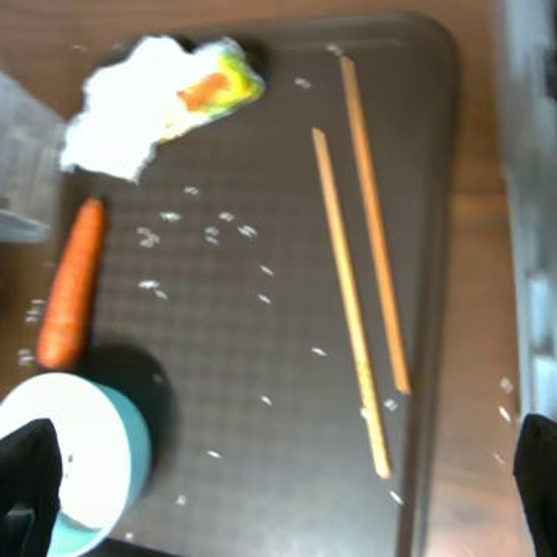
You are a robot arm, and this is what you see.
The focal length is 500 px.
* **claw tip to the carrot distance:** 33.6 cm
